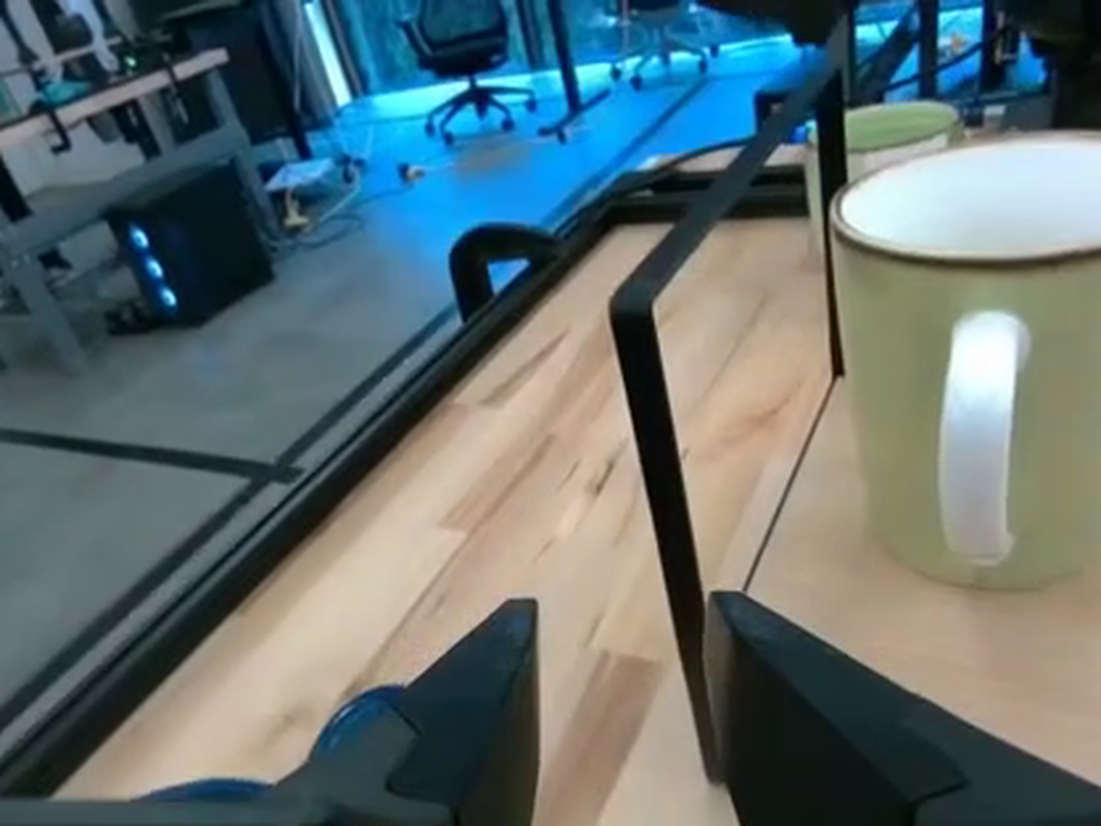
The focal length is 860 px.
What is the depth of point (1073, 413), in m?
0.227
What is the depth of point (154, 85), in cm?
327.9
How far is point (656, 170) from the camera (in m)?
0.806
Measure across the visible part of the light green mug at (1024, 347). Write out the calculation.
True size ≈ 14.0 cm
Edges: (1024, 135), (1024, 587)
Size in pixels = 587 - 135 = 452 px
